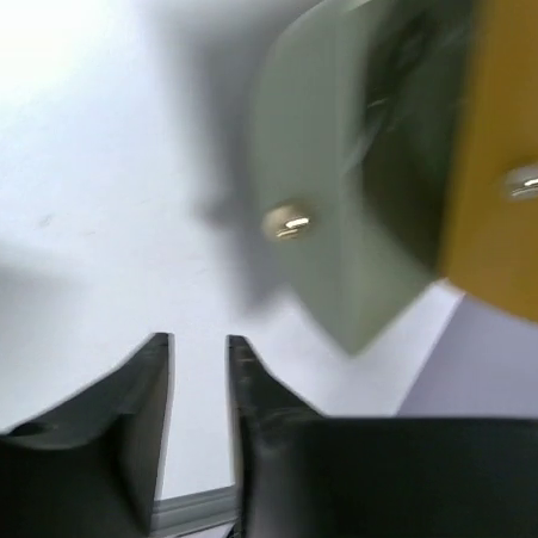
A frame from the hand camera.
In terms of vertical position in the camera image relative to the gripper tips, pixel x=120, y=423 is further down.
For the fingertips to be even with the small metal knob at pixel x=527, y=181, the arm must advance 125 millimetres.
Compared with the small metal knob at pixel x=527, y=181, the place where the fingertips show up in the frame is lower.
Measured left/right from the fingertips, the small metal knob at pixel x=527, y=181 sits 175 millimetres right.
